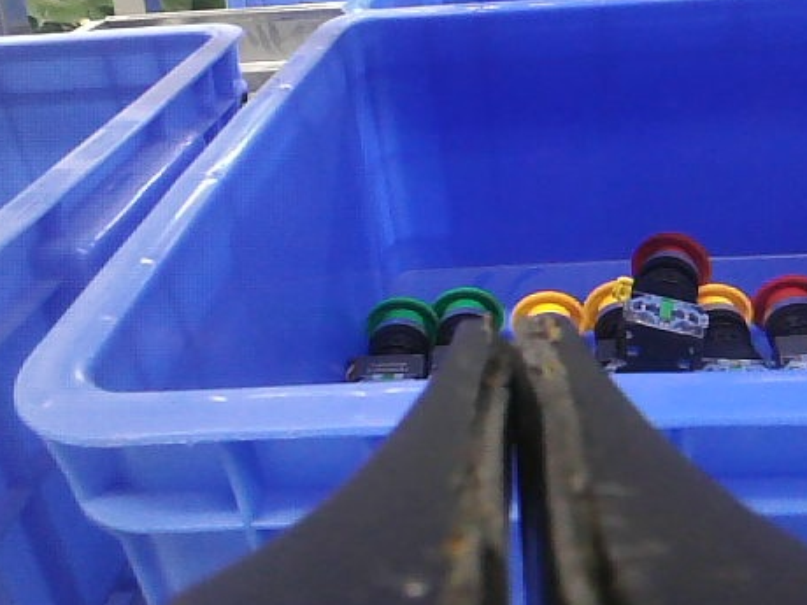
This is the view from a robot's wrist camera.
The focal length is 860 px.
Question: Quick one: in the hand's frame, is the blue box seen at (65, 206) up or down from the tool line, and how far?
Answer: You'd move 3.6 cm down.

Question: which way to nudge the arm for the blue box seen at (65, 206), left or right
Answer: Left, no doubt.

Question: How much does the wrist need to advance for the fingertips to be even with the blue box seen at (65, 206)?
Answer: Close to 17.2 cm.

